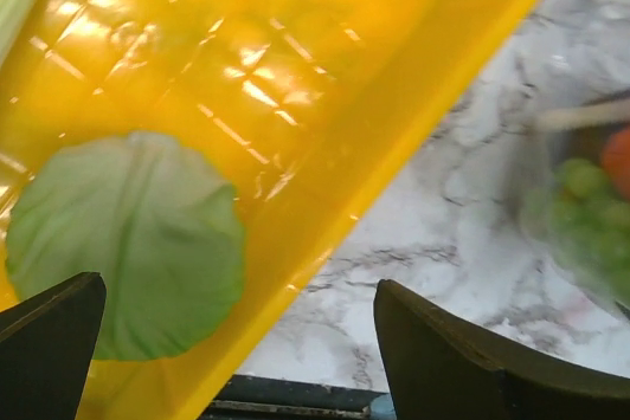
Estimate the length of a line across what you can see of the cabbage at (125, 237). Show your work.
Actual size ≈ 9.2 cm
Opposite edges: (40, 171), (225, 316)
Apparent size = √((225 - 40)² + (316 - 171)²) = 235 px
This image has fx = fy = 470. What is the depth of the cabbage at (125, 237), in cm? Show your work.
Depth = focal length · actual size / apparent size = 470 · 9.2 / 235 = 18.4 cm
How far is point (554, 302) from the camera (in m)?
0.372
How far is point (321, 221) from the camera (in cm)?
22.1
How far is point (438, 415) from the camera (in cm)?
9.6
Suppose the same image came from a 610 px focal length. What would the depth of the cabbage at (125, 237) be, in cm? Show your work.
Depth = focal length · actual size / apparent size = 610 · 9.2 / 235 = 23.9 cm
